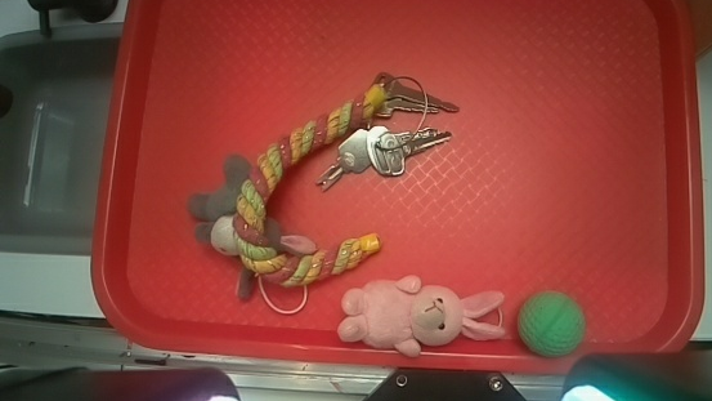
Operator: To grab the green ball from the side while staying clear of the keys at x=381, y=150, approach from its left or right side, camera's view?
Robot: Right
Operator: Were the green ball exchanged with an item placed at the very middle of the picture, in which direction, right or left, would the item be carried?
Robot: Right
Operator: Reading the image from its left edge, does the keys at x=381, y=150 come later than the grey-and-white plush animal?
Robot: Yes
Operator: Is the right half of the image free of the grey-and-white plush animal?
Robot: Yes
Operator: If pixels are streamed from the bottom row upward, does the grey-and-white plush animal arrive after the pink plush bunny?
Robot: Yes
